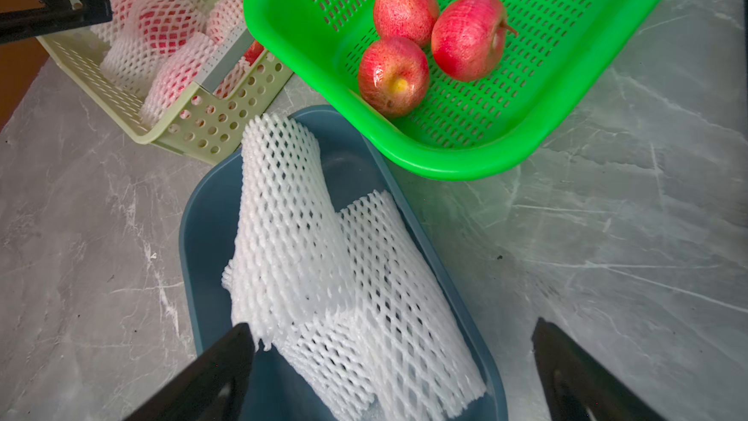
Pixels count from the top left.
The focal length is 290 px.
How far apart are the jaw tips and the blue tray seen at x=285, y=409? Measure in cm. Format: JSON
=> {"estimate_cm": 18}
